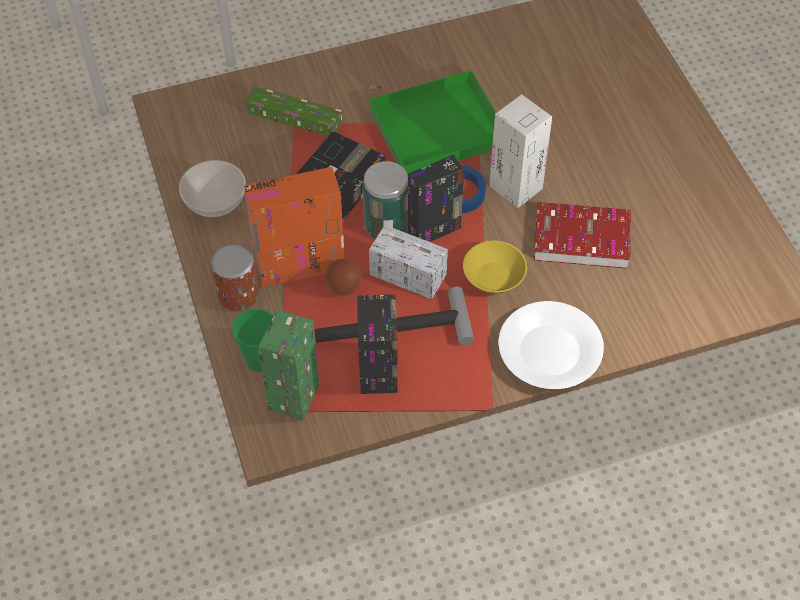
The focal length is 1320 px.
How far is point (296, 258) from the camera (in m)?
2.369
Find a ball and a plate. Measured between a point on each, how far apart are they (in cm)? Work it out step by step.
Ball: pixel (343, 277), depth ≈ 235.2 cm
Plate: pixel (551, 345), depth ≈ 233.8 cm
Gap in the image plane ≈ 38.9 cm
Depth gap = 235.2 - 233.8 = 1.4 cm
Straight-line distance = sqrt(gap in the image plane^2 + depth gap^2) = sqrt(38.9^2 + 1.4^2) = 38.9 cm
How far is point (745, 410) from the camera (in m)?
3.068
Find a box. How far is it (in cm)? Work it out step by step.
Position in the image: (408, 261)
Edges: (371, 247), (444, 276)
Size in pixels = sqrt((444 - 371)^2 + (276 - 247)^2) = 79 px
Real size ≈ 14.4 cm
Distance from the camera = focal length * real size / size in pixels = 1320 * 14.4 / 79 = 240.6 cm
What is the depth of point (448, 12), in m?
3.834
